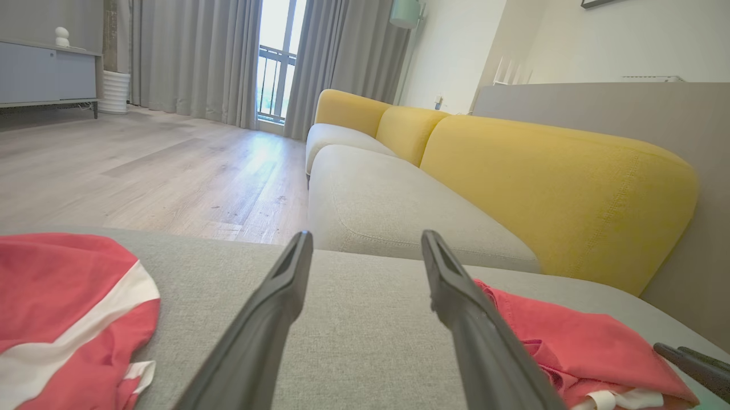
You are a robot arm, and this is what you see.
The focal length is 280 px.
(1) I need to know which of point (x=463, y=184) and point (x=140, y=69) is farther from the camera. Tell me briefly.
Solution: Point (x=140, y=69), I'd say.
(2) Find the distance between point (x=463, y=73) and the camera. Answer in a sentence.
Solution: Point (x=463, y=73) sits about 6.4 feet away.
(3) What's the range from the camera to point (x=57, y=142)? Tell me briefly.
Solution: 4.9 feet or so.
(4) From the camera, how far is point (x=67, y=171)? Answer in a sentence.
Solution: Its depth is about 4.0 feet.
